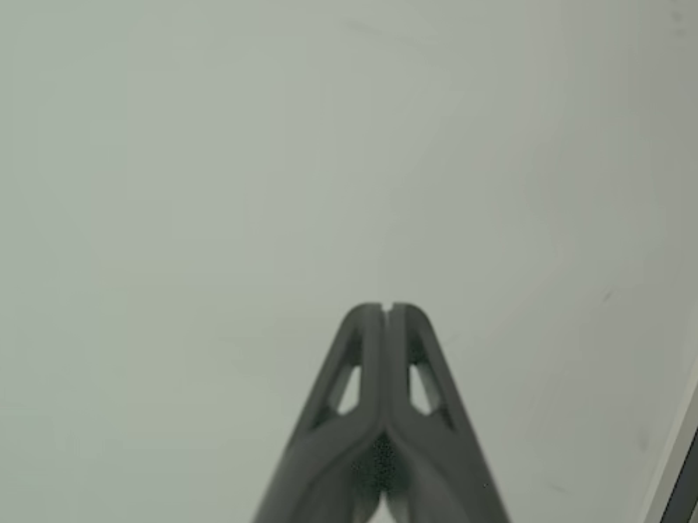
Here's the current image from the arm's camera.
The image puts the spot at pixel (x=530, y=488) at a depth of 84.3 cm.
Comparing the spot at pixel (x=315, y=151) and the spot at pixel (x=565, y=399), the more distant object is the spot at pixel (x=565, y=399).
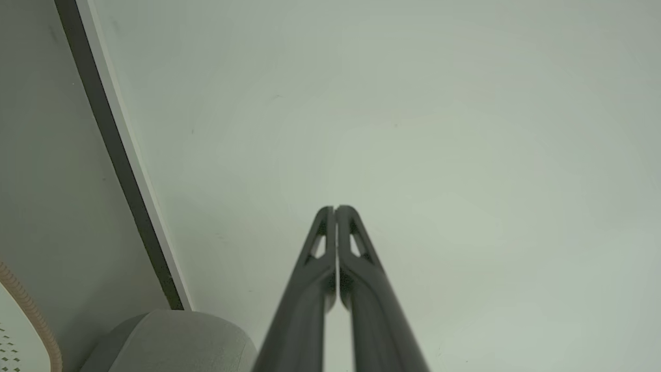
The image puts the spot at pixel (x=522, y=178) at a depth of 68.4 cm.
